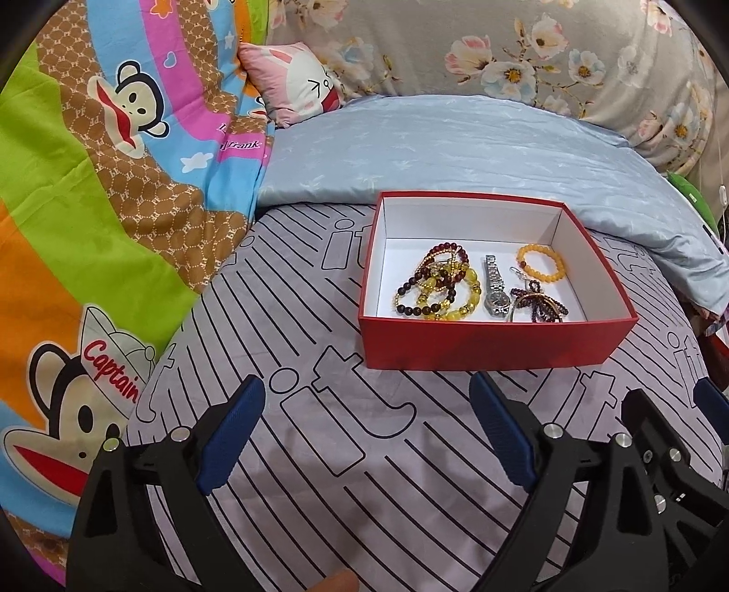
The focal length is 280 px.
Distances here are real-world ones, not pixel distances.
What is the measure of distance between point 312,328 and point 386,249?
13.1 cm

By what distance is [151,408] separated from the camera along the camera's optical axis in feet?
0.656

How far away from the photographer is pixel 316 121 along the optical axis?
0.729 meters

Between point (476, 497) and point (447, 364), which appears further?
point (447, 364)

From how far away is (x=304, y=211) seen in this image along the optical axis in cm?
40.9

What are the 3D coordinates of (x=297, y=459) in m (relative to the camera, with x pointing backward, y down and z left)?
(-0.175, 0.119, 0.049)

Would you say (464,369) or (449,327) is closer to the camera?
(449,327)

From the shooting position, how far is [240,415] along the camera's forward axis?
8.3 cm

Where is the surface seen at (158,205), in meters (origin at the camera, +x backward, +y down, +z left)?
(-0.312, -0.132, 0.301)

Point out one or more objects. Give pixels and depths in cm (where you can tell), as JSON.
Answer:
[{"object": "striped bed sheet", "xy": [319, 456], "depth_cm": 17.5}, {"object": "orange bead bracelet", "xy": [541, 263]}, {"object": "red box", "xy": [497, 346], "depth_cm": 17.8}, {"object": "silver watch", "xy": [495, 287], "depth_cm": 25.8}]

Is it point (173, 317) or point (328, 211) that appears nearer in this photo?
point (173, 317)

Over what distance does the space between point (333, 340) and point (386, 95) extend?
3.445 ft

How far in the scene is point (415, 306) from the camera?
0.260 meters

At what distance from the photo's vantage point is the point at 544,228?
29.1 centimetres

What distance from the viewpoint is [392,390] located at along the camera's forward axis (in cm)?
20.7

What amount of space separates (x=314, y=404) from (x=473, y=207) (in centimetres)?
26.2

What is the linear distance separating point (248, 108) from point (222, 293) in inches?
24.25

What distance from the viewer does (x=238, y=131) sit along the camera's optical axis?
20.73 inches
